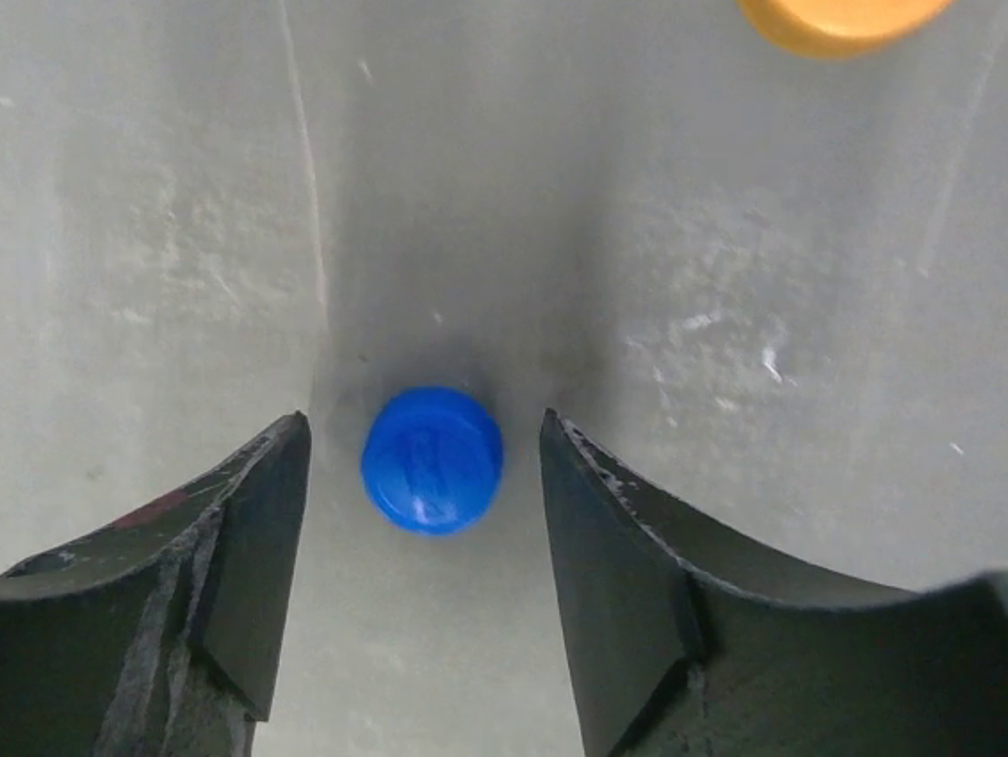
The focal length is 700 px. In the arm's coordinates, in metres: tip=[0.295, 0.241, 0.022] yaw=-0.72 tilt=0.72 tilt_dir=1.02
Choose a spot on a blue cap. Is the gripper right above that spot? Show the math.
Blue cap: pixel (433, 453)
Where the gripper would land: (425, 430)
Error right in the picture ≈ 0.003 m
Error up in the picture ≈ -0.003 m
Picture right, in the arm's axes = (cos(yaw), sin(yaw)) = (cos(-0.72), sin(-0.72)) = (0.752, -0.659)
Picture up, in the arm's axes = (-sin(yaw), cos(yaw)) = (0.659, 0.752)
Move = error right * picture right + error up * picture up = 0.003 * (0.752, -0.659) + (-0.003) * (0.659, 0.752) = (0.000, -0.004) m
Target = tip + move = (0.295, 0.241) + (0.000, -0.004) = (0.295, 0.237) m
Distance to move = sqrt(0.000^2 + (-0.004)^2) = 0.004 m
Lined up (within 0.02 m)? 0.004 < 0.02, so yes
